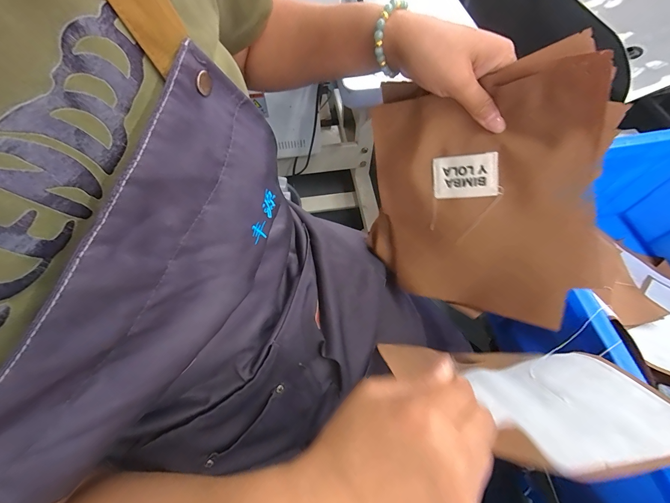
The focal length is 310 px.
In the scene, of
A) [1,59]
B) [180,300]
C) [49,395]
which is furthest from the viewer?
[180,300]

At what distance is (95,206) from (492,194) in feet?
1.00

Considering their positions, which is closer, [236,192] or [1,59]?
[1,59]

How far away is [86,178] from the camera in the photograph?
0.469ft

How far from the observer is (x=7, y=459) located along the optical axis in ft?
0.47

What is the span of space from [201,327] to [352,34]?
0.920 ft

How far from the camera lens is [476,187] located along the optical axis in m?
0.30

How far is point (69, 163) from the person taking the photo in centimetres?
13.7

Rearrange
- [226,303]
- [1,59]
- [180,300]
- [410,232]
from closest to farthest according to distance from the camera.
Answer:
[1,59]
[180,300]
[226,303]
[410,232]

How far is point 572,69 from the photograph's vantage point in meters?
0.21

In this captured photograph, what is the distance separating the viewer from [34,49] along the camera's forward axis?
0.401 ft

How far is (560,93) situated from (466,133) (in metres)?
0.08

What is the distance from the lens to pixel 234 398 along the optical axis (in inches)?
11.08

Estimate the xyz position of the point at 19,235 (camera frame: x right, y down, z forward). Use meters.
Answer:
(-0.133, -0.007, 0.127)

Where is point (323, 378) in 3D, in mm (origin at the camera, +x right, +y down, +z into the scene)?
(-14, 151, 362)

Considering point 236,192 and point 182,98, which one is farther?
point 236,192

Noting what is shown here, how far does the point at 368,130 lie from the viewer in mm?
1039

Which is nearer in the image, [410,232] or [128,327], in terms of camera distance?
[128,327]

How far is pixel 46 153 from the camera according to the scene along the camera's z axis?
0.426ft

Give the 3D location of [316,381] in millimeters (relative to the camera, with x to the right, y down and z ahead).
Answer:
(-22, 150, 354)

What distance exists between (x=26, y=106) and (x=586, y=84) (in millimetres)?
320

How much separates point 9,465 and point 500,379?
0.33 m

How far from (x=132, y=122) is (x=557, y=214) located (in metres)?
0.32
